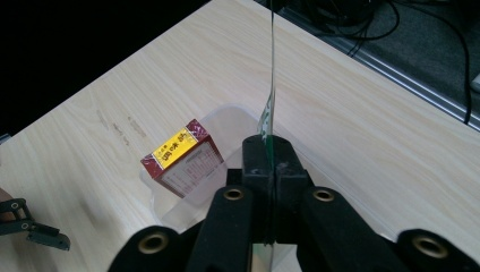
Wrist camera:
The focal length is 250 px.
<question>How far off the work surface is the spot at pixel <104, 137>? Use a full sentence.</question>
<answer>Relative to the work surface, the height of the spot at pixel <104, 137> is 0 millimeters.</answer>
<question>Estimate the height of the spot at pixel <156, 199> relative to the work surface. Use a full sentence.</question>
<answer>Measured up from the work surface, the spot at pixel <156, 199> is at 48 millimeters.</answer>
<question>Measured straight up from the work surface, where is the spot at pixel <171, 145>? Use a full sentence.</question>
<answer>The spot at pixel <171, 145> is 125 millimeters above the work surface.</answer>
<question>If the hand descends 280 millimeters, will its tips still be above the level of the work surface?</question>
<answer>no</answer>
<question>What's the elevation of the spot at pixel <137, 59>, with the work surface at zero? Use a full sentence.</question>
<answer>The spot at pixel <137, 59> is 0 millimeters above the work surface.</answer>
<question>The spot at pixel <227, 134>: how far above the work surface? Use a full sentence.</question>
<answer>Measured up from the work surface, the spot at pixel <227, 134> is at 51 millimeters.</answer>
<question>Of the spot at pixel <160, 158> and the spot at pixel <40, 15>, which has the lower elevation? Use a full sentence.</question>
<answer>The one that's lower is the spot at pixel <40, 15>.</answer>
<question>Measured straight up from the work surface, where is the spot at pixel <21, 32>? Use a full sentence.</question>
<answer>Measured up from the work surface, the spot at pixel <21, 32> is at 20 millimeters.</answer>
